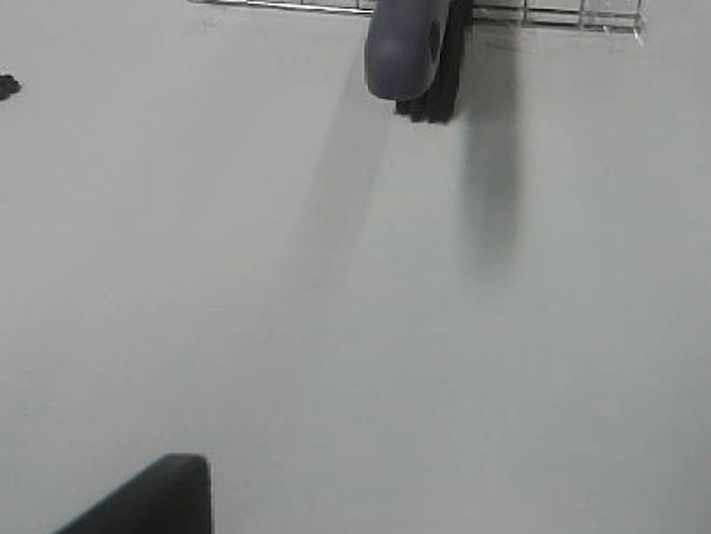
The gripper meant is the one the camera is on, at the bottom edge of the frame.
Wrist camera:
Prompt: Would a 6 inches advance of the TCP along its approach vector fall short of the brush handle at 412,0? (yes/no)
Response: yes

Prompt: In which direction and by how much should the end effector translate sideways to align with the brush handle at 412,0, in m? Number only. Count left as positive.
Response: +0.021

